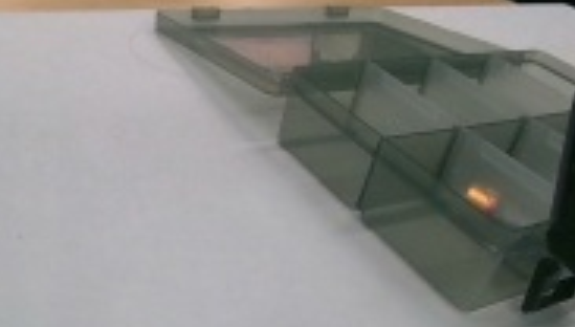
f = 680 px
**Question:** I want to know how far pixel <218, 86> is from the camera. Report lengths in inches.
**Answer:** approx. 15.2 inches

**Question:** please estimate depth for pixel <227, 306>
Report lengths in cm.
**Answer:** approx. 24.1 centimetres

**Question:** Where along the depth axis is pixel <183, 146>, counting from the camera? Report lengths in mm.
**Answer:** approx. 323 millimetres

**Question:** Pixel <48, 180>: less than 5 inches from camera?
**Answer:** nope

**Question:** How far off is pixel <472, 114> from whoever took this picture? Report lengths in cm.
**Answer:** approx. 36.9 centimetres

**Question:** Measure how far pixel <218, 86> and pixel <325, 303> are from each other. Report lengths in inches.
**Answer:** approx. 6.7 inches

